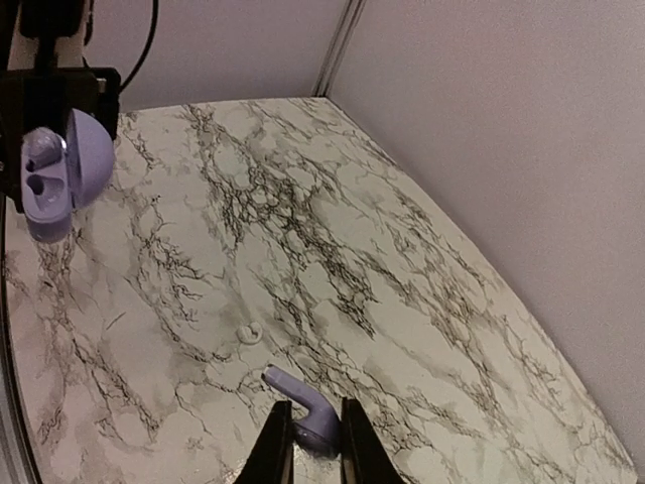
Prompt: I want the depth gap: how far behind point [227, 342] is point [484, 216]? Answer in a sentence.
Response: Seen from the camera, point [484, 216] lies further off than point [227, 342] by about 248 millimetres.

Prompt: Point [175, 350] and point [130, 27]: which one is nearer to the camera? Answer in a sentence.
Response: Of point [175, 350] and point [130, 27], the one in front from the camera's view is point [175, 350].

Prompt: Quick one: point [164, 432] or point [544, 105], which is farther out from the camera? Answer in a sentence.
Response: Ranking point [544, 105] and point [164, 432] by depth, the farther comes out as point [544, 105].

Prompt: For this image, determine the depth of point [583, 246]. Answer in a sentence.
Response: Looking through the camera, point [583, 246] is about 447 millimetres away.

